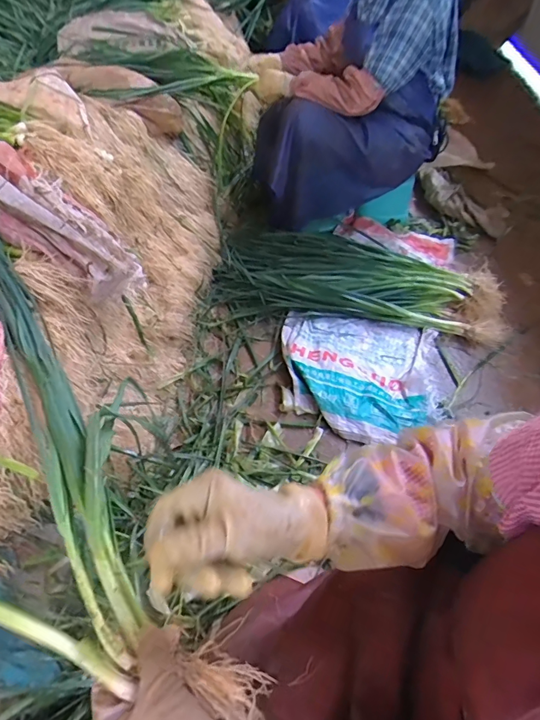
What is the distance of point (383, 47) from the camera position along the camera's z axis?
3.411 feet

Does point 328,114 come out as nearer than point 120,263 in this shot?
No

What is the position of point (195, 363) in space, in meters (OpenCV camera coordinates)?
(-0.196, 0.009, 1.118)

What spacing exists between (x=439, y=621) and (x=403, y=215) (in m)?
1.460

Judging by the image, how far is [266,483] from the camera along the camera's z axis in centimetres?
86.6

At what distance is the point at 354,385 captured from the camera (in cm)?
108.5

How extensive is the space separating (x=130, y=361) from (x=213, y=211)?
60.2 centimetres

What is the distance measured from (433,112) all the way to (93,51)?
1.201 metres

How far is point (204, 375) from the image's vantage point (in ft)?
3.627

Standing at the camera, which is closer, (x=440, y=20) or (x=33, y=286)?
(x=33, y=286)

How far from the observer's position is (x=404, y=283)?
126.0 cm

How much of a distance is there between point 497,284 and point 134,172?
1.046m

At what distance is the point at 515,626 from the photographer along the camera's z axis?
10.73 inches

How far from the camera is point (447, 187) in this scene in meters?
1.590

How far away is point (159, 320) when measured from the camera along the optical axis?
1.036 metres

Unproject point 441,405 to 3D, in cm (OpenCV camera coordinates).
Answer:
(43.9, 11.5, 107.8)

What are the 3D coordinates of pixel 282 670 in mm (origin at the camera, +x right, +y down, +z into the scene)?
(12, 304, 413)

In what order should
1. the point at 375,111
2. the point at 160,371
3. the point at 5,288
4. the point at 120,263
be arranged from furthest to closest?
the point at 375,111
the point at 160,371
the point at 120,263
the point at 5,288

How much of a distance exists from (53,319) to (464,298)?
1.097m

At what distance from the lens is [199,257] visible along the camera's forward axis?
1.175m

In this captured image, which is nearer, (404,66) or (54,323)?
(54,323)

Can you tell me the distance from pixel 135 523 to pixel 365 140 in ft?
3.870

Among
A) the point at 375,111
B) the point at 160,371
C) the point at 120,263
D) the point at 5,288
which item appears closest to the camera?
the point at 5,288
